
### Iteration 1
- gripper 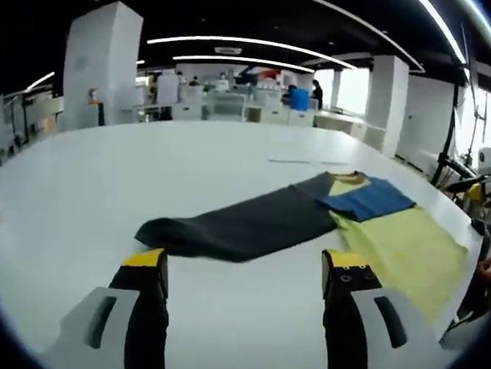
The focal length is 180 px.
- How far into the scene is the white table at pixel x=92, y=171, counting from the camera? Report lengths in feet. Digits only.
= 1.3
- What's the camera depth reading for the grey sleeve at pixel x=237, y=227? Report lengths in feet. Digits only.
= 0.9

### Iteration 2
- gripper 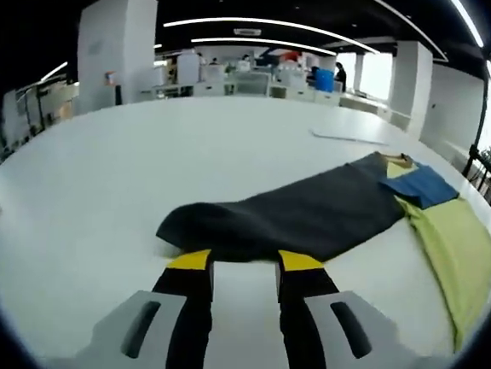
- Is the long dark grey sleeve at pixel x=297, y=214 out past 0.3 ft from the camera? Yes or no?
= yes

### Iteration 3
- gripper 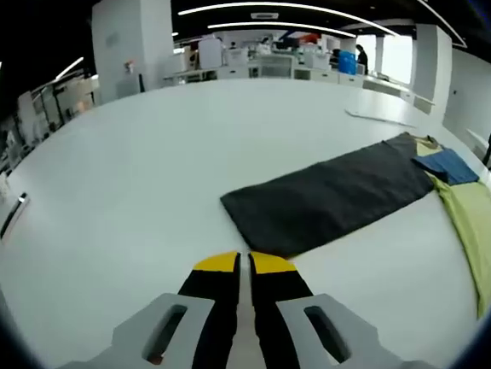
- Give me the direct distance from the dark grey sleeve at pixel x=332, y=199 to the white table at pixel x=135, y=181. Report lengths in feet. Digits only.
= 0.9
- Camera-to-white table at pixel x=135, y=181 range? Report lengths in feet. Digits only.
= 0.8
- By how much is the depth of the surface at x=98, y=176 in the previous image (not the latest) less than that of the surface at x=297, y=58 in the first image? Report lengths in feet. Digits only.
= 16.2
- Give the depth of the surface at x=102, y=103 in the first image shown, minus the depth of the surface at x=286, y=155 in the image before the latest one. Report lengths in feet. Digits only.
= 4.5
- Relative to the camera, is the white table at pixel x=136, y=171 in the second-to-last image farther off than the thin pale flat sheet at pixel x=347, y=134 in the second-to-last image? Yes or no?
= no
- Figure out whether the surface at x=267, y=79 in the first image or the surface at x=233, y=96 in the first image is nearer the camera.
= surface at x=233, y=96 in the first image
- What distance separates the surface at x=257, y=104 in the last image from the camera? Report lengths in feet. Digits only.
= 1.5
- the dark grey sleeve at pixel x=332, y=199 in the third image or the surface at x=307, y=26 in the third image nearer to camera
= dark grey sleeve at pixel x=332, y=199 in the third image
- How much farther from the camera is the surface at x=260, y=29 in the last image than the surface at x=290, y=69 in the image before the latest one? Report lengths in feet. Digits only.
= 8.2
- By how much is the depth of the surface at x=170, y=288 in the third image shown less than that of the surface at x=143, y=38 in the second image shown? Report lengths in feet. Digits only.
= 5.6
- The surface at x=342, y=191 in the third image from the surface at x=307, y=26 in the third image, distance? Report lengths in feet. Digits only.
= 22.3
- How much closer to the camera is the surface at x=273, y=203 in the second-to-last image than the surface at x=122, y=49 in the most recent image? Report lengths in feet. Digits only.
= 4.5
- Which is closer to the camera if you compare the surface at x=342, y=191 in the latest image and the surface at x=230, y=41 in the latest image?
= surface at x=342, y=191 in the latest image
